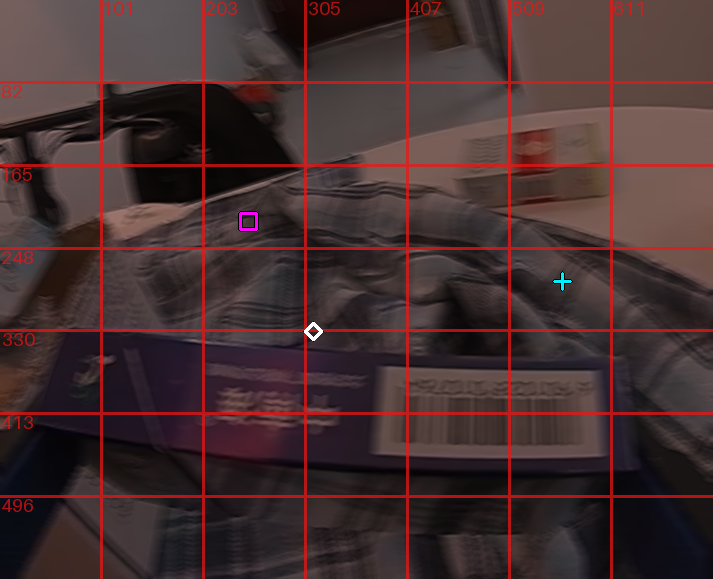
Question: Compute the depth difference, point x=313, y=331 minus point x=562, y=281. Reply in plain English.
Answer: Point x=313, y=331 is farther from the camera than point x=562, y=281 by 2.7 inches.

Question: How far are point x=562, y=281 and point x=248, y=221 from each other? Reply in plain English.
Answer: Point x=248, y=221 lies at a distance from point x=562, y=281 of about 8.5 inches.

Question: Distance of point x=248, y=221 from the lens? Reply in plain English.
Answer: By my estimate, point x=248, y=221 is 14.8 inches from the camera.

